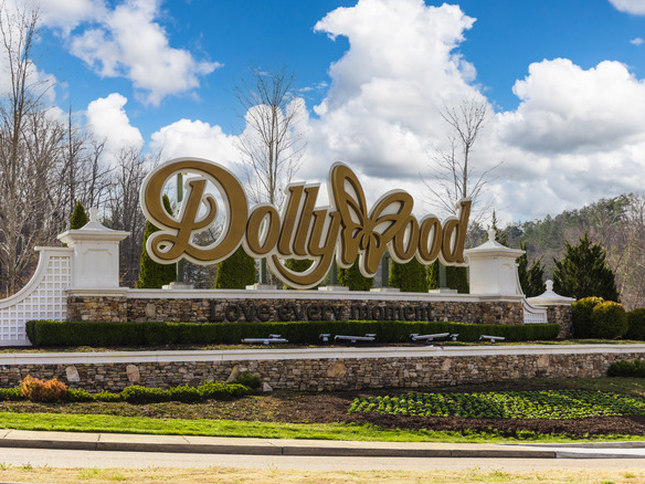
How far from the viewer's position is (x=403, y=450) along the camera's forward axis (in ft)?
51.8

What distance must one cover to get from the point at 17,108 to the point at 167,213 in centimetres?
1265

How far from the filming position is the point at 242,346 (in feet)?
76.9

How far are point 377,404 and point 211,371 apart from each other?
4.80 m

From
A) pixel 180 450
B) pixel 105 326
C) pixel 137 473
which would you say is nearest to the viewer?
pixel 137 473

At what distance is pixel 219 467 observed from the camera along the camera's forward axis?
462 inches

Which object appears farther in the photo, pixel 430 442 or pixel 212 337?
pixel 212 337

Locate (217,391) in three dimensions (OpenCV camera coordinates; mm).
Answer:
(-2839, 4033, 20385)

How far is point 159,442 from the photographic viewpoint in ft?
48.1

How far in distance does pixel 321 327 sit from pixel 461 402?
18.9 feet

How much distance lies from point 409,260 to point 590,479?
61.0 ft

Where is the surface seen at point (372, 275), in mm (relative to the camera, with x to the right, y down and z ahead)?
(1934, 1296, 28947)

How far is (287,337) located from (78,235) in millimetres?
7323

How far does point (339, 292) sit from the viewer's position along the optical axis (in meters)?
27.6

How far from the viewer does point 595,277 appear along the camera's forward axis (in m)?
40.0

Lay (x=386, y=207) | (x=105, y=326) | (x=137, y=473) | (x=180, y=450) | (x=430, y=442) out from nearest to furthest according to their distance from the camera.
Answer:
1. (x=137, y=473)
2. (x=180, y=450)
3. (x=430, y=442)
4. (x=105, y=326)
5. (x=386, y=207)

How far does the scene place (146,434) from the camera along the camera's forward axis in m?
15.7

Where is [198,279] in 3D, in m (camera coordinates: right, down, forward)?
(-9.74, 2.91, 59.40)

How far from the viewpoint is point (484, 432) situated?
19.1 m

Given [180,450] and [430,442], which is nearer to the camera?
[180,450]

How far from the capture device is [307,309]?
26504 millimetres

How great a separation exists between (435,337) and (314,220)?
20.0ft

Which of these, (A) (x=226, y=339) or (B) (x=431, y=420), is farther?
(A) (x=226, y=339)
